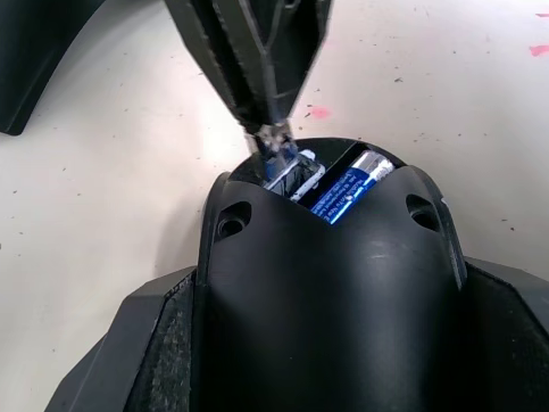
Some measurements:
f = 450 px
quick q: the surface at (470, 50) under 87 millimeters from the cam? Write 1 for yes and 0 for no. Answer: 0
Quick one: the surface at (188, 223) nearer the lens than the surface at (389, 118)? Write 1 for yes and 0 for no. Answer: 1
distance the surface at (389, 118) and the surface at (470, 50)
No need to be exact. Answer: About 47 millimeters.
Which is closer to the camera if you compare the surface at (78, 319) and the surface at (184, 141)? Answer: The surface at (78, 319), by the look of it.
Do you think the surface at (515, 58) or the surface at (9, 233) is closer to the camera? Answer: Should be the surface at (9, 233).
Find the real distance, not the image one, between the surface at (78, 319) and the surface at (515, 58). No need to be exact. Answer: I'd say 163 millimeters.
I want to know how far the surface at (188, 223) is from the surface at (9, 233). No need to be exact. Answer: Roughly 52 millimeters in a straight line.
